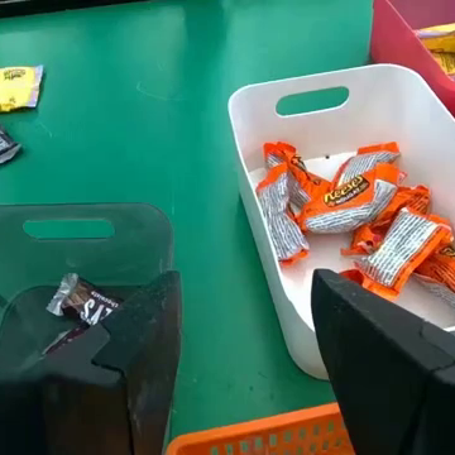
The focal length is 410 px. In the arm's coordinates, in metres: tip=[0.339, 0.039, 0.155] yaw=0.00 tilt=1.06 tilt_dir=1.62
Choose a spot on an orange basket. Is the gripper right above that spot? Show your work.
Orange basket: at (306, 431)
Spot straight below the gripper: (248, 438)
Error right in the picture ≈ 0.027 m
Error up in the picture ≈ -0.008 m
Picture right, in the arm's axes = (cos(yaw), sin(yaw)) = (cos(0.00), sin(0.00)) = (1.000, 0.000)
Picture up, in the arm's axes = (-sin(yaw), cos(yaw)) = (0.000, 1.000)
Move = error right × picture right + error up × picture up = 0.027 × (1.000, 0.000) + (-0.008) × (0.000, 1.000) = (0.027, -0.008) m
Target = tip + move = (0.339, 0.039) + (0.027, -0.008) = (0.366, 0.031) m
Length of the move = √(0.027² + (-0.008)²) = 0.028 m
Lined up (within 0.02 m)? 0.028 ≥ 0.02, so no
